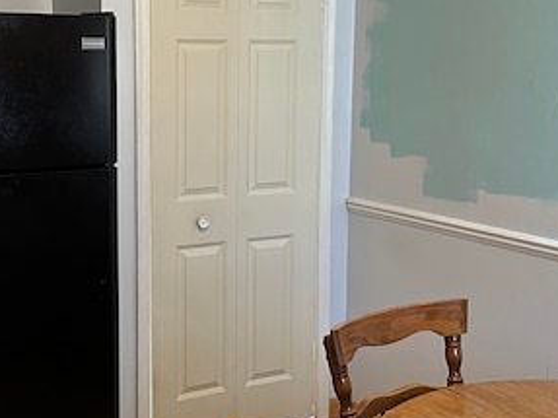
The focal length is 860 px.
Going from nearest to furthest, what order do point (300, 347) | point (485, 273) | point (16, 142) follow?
point (16, 142)
point (485, 273)
point (300, 347)

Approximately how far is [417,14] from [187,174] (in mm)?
1004

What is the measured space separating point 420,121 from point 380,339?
49.6 inches

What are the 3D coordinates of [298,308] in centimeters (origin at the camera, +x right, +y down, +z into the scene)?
(7, 40, 353)

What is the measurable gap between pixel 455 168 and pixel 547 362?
70 cm

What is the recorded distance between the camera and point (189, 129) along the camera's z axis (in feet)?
10.3

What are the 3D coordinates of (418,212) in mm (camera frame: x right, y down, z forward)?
(499, 12, 3184)

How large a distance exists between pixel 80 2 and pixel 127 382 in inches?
54.6

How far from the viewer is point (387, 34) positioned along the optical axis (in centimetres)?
326

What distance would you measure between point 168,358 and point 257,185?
29.3 inches

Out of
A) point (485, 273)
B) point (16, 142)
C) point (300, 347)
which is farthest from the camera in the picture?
point (300, 347)

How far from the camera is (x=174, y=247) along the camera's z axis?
3.19 metres

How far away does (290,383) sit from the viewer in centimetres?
358

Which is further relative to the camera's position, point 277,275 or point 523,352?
point 277,275

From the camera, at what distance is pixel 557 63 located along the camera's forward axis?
2.68 meters

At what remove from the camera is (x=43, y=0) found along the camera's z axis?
3.23 m

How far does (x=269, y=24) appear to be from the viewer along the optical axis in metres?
3.25

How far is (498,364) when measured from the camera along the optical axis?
2950 millimetres

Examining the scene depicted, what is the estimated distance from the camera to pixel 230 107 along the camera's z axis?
3216 mm

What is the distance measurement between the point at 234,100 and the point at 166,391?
1.13 m

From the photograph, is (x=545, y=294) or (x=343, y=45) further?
(x=343, y=45)

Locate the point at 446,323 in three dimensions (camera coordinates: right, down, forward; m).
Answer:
(0.41, 0.28, 2.20)

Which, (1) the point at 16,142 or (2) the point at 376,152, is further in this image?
(2) the point at 376,152
